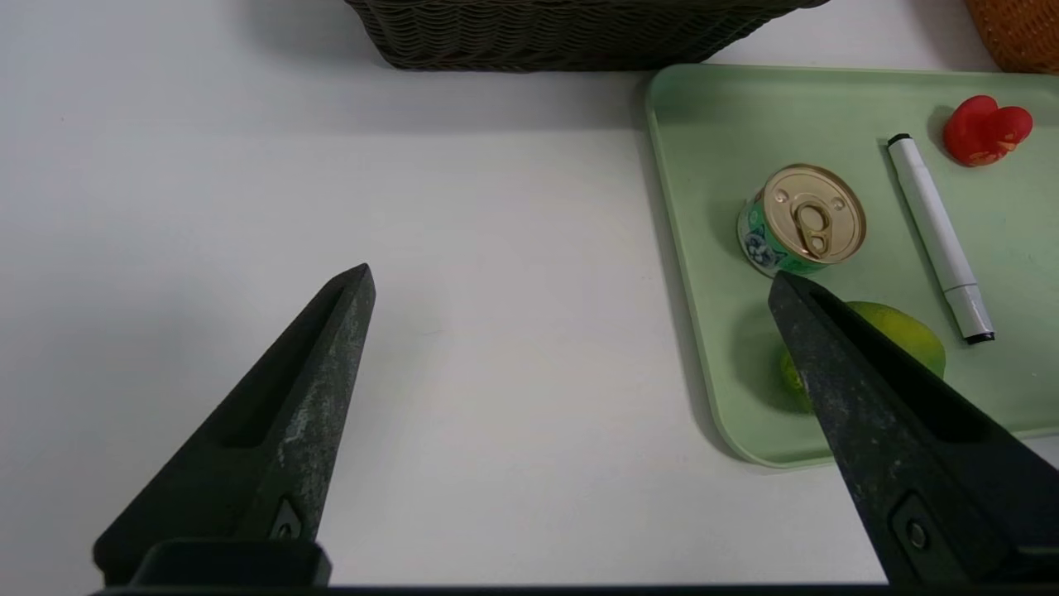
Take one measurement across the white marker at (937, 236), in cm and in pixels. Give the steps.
Physical span ≈ 15.0 cm
Edge pixels: (894, 137), (983, 341)
Span in pixels = √((983 − 894)² + (341 − 137)²) = 223 px
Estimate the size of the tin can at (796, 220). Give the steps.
Physical span ≈ 7.3 cm
Edge pixels: (740, 241), (857, 198)
Span in pixels = √((857 − 740)² + (241 − 198)²) = 125 px
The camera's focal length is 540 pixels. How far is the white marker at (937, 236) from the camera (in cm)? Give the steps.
Depth = focal length × physical span ÷ span in pixels = 540 × 15.0 ÷ 223 = 36.3 cm
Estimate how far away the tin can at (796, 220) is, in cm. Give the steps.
Depth = focal length × physical span ÷ span in pixels = 540 × 7.3 ÷ 125 = 31.5 cm
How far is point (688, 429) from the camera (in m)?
0.292
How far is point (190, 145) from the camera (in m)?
0.302
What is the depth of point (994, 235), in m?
0.373
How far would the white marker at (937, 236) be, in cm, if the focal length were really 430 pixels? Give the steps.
Depth = focal length × physical span ÷ span in pixels = 430 × 15.0 ÷ 223 = 28.9 cm
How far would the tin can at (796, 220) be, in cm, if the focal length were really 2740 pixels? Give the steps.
Depth = focal length × physical span ÷ span in pixels = 2740 × 7.3 ÷ 125 = 160.0 cm
